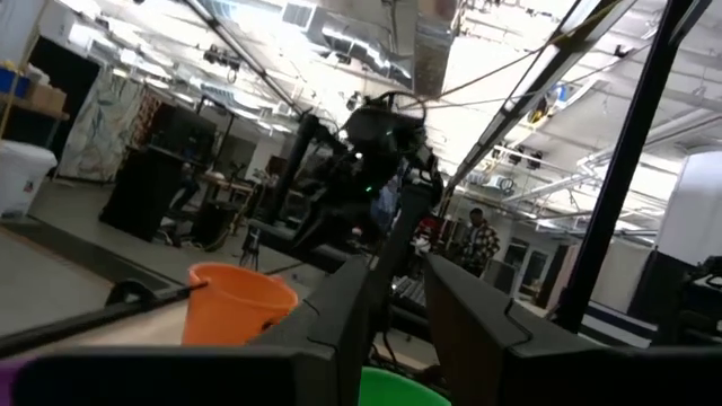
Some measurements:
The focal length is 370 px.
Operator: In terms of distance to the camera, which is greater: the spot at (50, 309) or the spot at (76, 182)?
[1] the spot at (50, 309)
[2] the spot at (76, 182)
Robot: [2] the spot at (76, 182)
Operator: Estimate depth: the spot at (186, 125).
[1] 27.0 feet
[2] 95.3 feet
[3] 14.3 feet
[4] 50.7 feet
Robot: [3] 14.3 feet
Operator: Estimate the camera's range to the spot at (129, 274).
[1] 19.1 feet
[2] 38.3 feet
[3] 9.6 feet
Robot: [3] 9.6 feet
